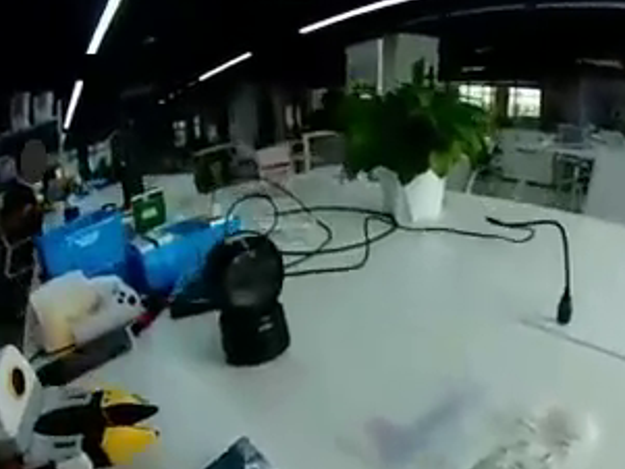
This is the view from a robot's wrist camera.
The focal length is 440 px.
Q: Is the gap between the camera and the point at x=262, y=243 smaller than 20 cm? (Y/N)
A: N.
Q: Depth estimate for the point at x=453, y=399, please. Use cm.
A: I'd estimate 35.5 cm.
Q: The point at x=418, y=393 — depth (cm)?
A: It's roughly 37.4 cm from the lens.
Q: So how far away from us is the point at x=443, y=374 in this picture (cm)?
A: Roughly 39.5 cm from the viewpoint.
